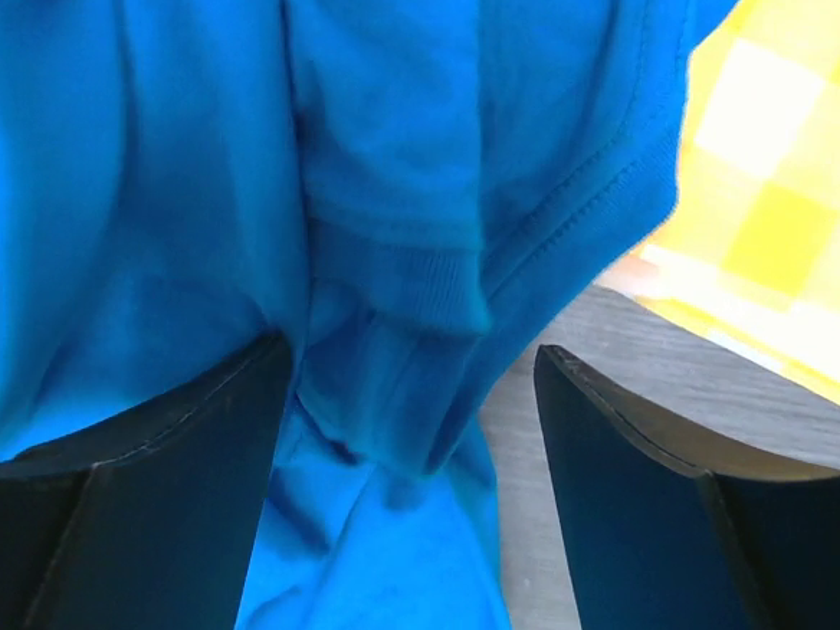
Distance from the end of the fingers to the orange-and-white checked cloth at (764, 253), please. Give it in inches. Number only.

3.9

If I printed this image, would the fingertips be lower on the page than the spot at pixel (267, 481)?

no

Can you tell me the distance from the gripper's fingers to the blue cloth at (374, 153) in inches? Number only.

2.4

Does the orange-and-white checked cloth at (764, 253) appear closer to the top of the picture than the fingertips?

yes

